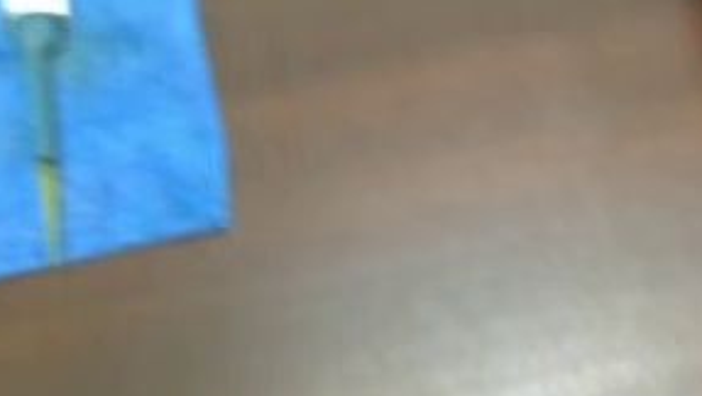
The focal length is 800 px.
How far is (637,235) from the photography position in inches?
13.78

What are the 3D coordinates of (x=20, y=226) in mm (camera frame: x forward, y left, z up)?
(380, 159, -13)

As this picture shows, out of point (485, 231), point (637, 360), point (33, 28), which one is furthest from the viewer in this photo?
point (33, 28)

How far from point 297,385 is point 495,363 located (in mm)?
85

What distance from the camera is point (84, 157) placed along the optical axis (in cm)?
38.9

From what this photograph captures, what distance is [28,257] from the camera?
37.5 centimetres

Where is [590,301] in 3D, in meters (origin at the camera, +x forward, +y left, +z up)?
(0.343, -0.102, -0.044)

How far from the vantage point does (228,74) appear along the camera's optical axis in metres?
0.400

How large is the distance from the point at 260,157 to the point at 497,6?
0.142 meters

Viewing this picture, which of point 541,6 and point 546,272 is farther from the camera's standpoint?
point 541,6

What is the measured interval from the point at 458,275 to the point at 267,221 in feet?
0.298

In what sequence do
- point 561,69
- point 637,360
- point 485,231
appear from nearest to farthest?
point 637,360 < point 485,231 < point 561,69

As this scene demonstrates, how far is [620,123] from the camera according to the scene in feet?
1.212

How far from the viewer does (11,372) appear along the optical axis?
1.177ft

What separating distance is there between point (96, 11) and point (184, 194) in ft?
0.399

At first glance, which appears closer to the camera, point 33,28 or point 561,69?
point 561,69

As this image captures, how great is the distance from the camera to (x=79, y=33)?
0.416 meters

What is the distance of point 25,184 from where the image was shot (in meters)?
0.388

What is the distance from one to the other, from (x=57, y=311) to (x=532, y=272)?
0.216 meters

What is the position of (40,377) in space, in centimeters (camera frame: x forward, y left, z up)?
(35.6, 13.9, -8.0)

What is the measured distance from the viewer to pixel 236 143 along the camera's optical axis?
1.267 ft

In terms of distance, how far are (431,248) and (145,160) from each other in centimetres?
14.5

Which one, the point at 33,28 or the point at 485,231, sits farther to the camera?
the point at 33,28
